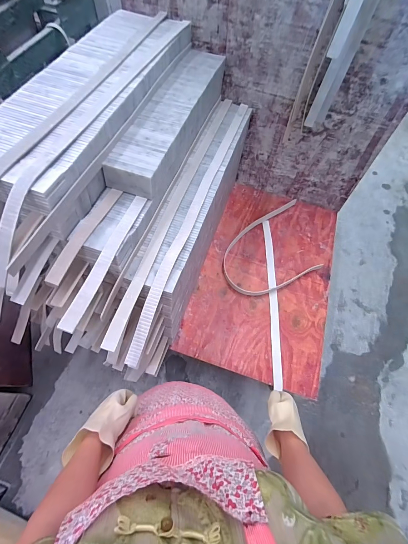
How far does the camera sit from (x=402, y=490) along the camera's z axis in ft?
3.579

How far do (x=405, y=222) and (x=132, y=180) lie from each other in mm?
1761

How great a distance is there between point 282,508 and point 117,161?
811 millimetres

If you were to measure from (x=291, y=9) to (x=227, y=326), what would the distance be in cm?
118.5

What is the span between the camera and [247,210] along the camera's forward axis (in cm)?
141.1

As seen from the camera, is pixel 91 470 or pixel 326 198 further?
pixel 326 198

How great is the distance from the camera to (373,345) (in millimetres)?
1340

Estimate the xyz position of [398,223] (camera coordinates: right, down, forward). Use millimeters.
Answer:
(1251, -315, 1675)

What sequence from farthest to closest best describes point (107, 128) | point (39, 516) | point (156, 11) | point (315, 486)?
point (156, 11) > point (107, 128) > point (315, 486) > point (39, 516)

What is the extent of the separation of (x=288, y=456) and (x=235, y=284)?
30.72 inches

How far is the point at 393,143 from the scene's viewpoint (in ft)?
6.575

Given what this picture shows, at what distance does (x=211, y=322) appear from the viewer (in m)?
1.113

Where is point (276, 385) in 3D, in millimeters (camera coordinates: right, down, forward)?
(281, 441, 1009)

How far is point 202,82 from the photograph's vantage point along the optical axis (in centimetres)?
96.3

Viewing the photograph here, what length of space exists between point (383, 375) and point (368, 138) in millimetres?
1118

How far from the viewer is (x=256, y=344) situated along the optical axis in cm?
108.0

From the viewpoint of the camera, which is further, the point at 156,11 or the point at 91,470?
the point at 156,11

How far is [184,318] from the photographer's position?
3.672 feet

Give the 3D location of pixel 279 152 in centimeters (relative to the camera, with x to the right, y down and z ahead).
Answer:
(37.5, -59.5, 129.9)

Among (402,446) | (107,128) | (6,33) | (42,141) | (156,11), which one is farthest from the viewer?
(6,33)

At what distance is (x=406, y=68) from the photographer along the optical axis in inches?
36.55

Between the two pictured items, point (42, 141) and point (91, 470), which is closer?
point (91, 470)

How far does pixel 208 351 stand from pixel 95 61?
1107 millimetres
